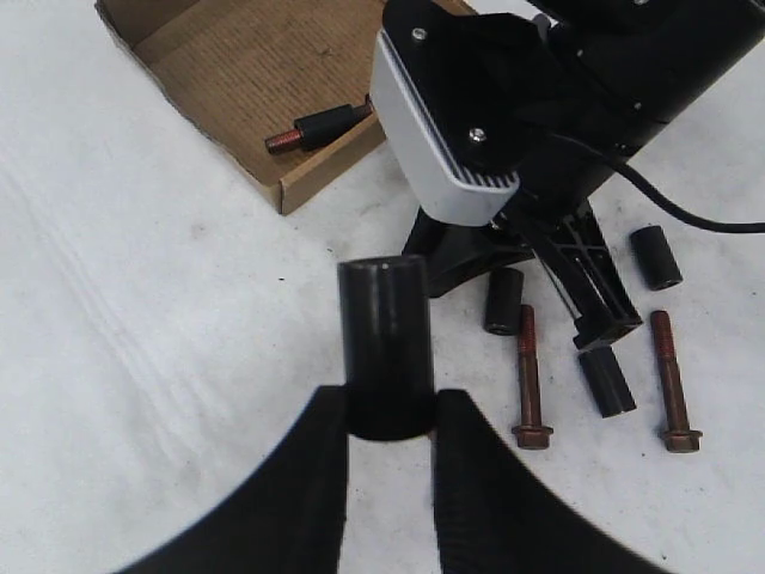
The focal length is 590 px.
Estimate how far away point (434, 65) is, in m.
0.178
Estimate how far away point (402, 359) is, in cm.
11.0
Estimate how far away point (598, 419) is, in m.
0.305
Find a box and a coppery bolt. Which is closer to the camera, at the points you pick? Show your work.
Box: pixel (245, 66), depth ≈ 35.5 cm
Coppery bolt: pixel (681, 439), depth ≈ 29.2 cm
Depths: 29.2 < 35.5
Closer: coppery bolt
